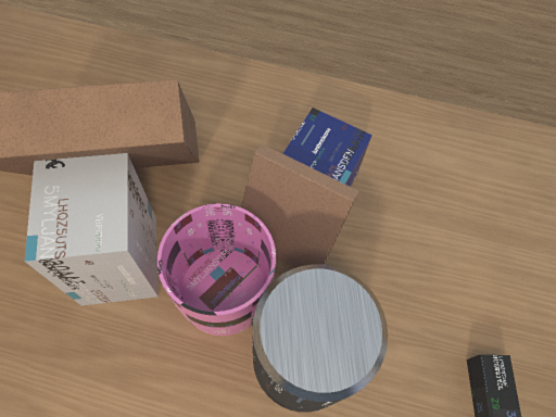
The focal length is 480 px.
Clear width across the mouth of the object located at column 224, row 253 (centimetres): 7.1 centimeters
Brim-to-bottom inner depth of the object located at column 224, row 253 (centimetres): 7.4 centimeters
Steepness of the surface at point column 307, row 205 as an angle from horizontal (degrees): 67°
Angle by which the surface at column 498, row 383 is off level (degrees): 0°
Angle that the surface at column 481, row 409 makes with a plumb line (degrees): 0°
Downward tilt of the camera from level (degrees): 64°
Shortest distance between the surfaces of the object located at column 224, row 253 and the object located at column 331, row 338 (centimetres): 0.5 centimeters
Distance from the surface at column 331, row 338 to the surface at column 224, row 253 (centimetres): 15.2 centimeters
